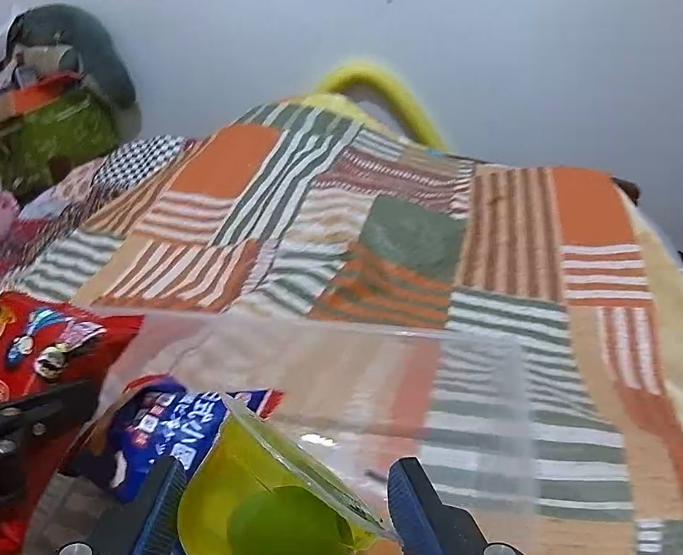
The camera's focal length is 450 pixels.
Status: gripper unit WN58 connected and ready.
Find the real distance, not the image one, between the green jelly cup at x=274, y=523 and the blue snack packet at x=166, y=437. Answer in centimeters. Digits only.
Answer:
10.5
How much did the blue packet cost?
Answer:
Can't tell from the photo.
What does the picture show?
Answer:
A gripper holds a yellow-green cup by a clear plastic container with snack packets, in front of a patchwork cover in orange, green and white.
Determine whether point x=171, y=188 or the green jelly cup at x=274, y=523 is closer to the camera.
Answer:
green jelly cup at x=274, y=523
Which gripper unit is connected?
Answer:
The connected gripper unit is WN58.
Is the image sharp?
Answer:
No, it's somewhat soft and blurry.
Find the depth of the patchwork blanket at x=369, y=239. Answer in centimeters. Digits only.
Answer:
47.5
